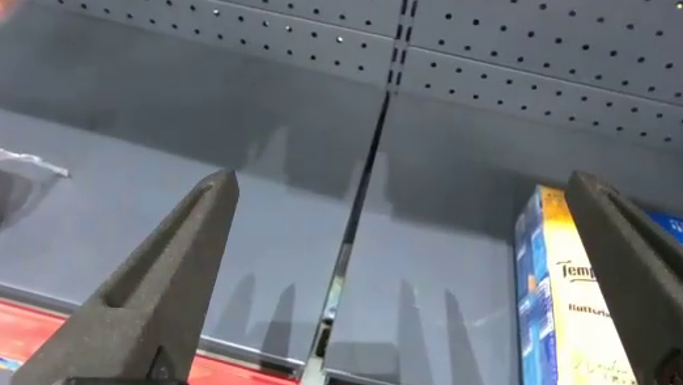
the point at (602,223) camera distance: 9.9cm.
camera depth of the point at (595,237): 10.3cm.
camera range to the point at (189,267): 9.0cm.
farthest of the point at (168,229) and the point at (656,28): The point at (656,28).
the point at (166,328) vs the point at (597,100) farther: The point at (597,100).
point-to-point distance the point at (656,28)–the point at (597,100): 7.6cm.
